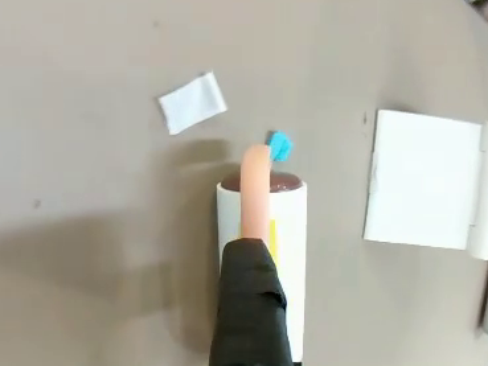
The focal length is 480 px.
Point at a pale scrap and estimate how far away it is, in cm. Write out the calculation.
Position in the image: (192, 103)
Endpoints: (182, 84), (200, 122)
Span in pixels = sqrt((200 - 182)**2 + (122 - 84)**2) = 42 px
Real span ~ 2.1 cm
Depth = focal length * real span / span in pixels = 480 * 2.1 / 42 = 24.0 cm
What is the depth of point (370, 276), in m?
0.388
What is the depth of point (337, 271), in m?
0.349
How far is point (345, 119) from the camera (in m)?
0.319
